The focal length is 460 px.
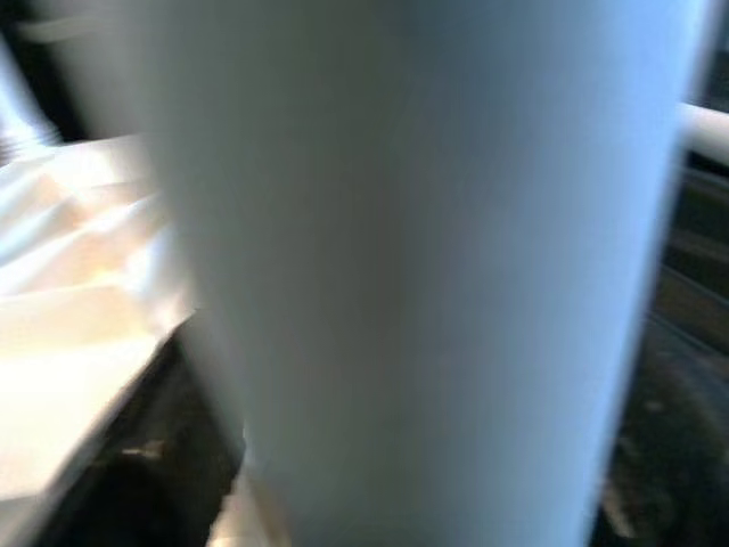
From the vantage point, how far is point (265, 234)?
0.159 feet

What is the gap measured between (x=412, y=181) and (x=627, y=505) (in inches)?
2.18

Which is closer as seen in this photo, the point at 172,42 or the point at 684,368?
the point at 172,42

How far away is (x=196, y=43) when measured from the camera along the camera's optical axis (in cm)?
3.8

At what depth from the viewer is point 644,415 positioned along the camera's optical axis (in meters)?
0.061

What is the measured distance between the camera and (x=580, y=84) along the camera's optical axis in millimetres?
41

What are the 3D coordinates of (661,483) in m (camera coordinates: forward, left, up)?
(0.060, -0.039, -0.028)

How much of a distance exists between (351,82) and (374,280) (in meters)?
0.020

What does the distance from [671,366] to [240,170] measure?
0.059 m

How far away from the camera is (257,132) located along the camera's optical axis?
0.043m

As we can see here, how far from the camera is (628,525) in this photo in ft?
0.209

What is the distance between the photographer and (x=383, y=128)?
0.042 metres

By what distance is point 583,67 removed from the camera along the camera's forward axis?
0.133 ft

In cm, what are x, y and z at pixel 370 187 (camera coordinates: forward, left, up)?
(4.5, -0.1, 0.8)

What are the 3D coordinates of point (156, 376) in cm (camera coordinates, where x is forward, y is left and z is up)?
(6.5, 3.0, -1.5)

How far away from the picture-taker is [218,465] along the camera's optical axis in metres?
0.068

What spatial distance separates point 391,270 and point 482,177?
1.3 cm

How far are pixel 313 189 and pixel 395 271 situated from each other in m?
0.012
